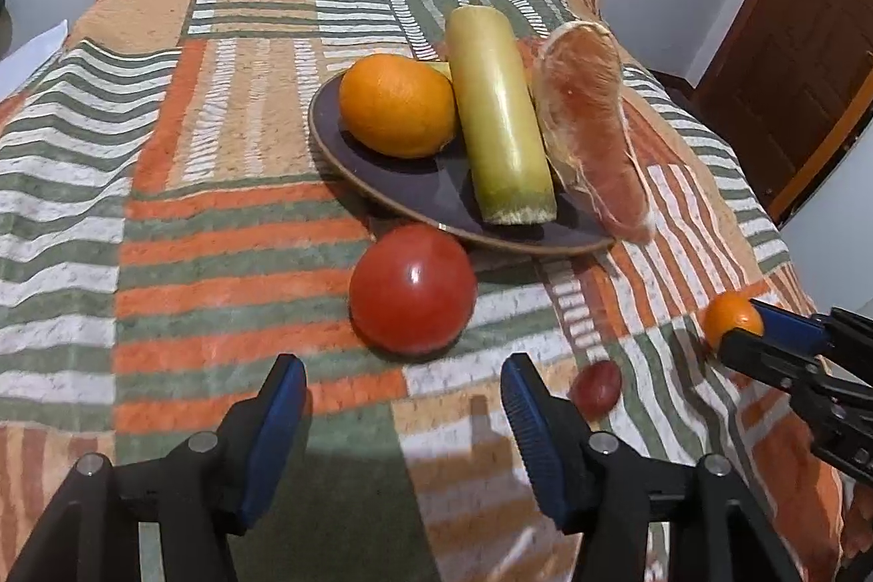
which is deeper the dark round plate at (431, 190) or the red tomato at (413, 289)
The dark round plate is the farther one.

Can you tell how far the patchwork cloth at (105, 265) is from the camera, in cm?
Close to 15 centimetres.

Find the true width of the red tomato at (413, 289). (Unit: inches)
I'd put it at 2 inches.

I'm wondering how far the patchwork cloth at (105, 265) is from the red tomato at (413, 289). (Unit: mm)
About 137 millimetres, straight-line.

